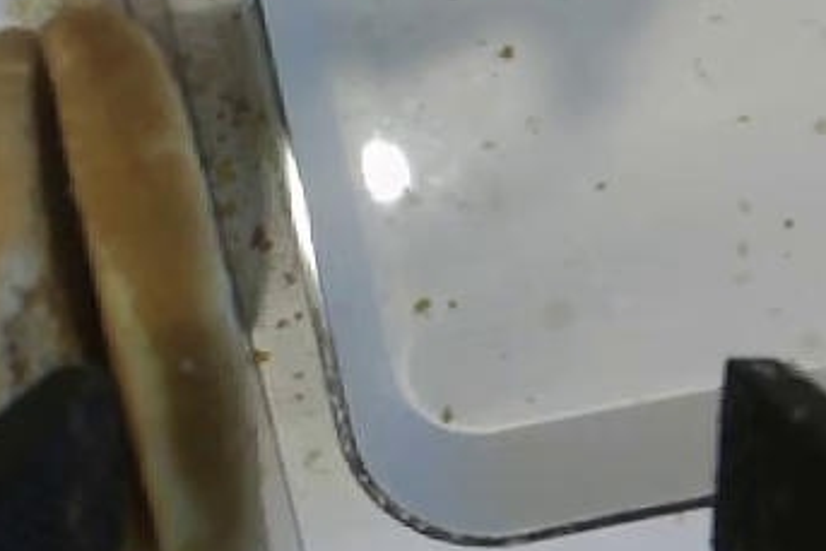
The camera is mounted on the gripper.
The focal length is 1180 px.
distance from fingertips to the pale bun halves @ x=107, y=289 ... 0.043 m.
